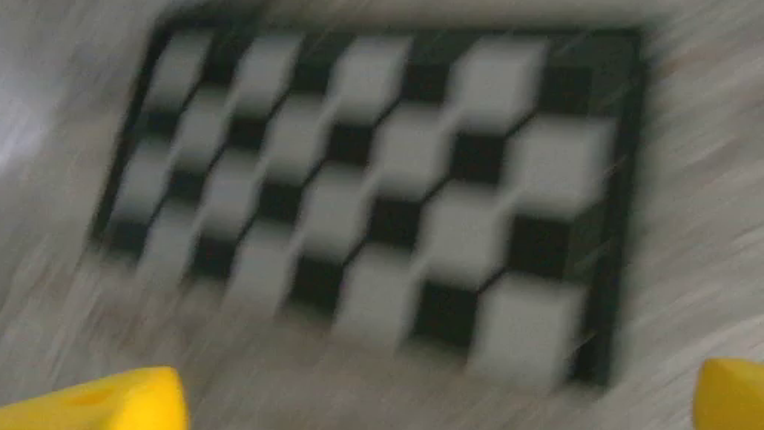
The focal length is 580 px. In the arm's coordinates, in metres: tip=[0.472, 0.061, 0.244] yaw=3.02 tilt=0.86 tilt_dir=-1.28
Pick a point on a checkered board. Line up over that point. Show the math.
Checkered board: pixel (399, 183)
Where the gripper would land: (630, 372)
Gap right in the image ≈ -0.102 m
Gap up in the image ≈ 0.100 m
Image right, in the arm's axes = (cos(yaw), sin(yaw)) = (cos(3.02), sin(3.02)) = (-0.993, 0.121)
Image up, in the arm's axes = (-sin(yaw), cos(yaw)) = (-0.121, -0.993)
Move = gap right × image right + gap up × image up = -0.102 × (-0.993, 0.121) + 0.100 × (-0.121, -0.993) = (0.089, -0.112) m
Goal = tip + move = (0.472, 0.061) + (0.089, -0.112) = (0.561, -0.051) m
Length of the move = √(0.089² + (-0.112)²) = 0.143 m
Lined up to begin with (within 0.02 m)? 0.143 ≥ 0.02, so no
